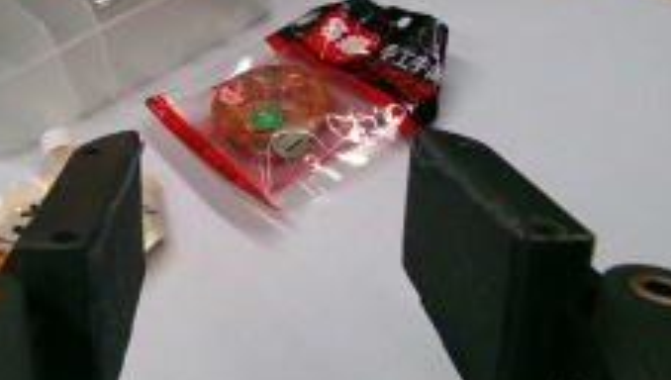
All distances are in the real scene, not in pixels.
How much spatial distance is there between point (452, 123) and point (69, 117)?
209 millimetres

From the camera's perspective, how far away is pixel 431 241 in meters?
0.10

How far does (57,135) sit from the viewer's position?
0.31 metres

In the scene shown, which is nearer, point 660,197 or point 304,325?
point 304,325

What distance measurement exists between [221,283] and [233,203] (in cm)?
4.7

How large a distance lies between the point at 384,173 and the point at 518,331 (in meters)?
0.23

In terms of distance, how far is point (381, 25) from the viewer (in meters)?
0.37

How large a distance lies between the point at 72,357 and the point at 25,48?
411 mm

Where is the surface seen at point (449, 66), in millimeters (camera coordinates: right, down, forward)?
(62, -69, 372)

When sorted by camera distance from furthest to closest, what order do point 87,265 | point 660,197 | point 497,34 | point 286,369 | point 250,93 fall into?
point 497,34
point 250,93
point 660,197
point 286,369
point 87,265

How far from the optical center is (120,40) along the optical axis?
1.134 ft

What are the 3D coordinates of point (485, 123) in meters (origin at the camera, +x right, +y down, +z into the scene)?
(0.072, -0.034, 0.334)

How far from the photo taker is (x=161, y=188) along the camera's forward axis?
0.31 meters

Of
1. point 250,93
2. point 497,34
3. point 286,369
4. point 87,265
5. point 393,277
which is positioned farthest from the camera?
point 497,34

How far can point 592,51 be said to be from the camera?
37.4cm

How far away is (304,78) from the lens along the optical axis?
334mm

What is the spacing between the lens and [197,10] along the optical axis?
0.38 meters

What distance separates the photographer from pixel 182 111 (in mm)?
332

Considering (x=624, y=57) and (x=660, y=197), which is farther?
(x=624, y=57)

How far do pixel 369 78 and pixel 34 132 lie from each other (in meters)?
0.19

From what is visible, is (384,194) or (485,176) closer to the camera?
(485,176)

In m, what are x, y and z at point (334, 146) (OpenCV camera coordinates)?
(-0.002, -0.021, 0.311)
